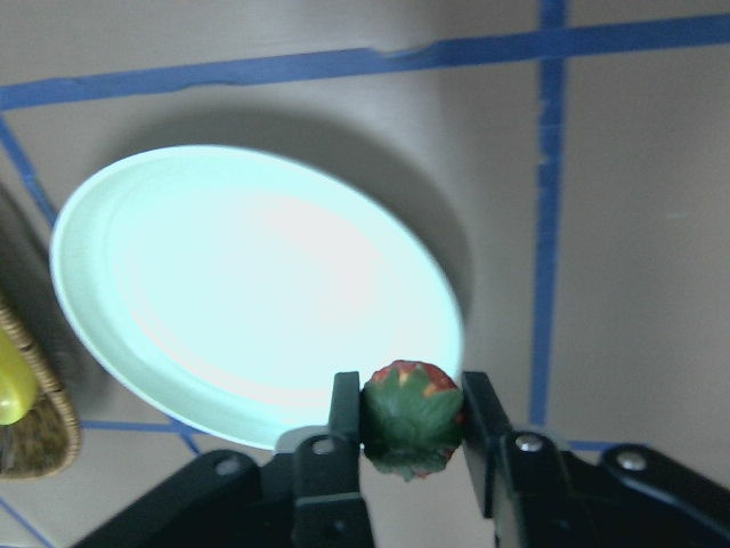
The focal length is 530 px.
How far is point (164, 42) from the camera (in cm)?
20.2
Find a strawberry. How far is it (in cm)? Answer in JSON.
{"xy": [412, 405], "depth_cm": 13.4}
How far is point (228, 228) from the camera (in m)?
0.246
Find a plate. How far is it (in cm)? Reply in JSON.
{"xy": [226, 276], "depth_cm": 26.6}
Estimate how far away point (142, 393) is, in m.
0.303
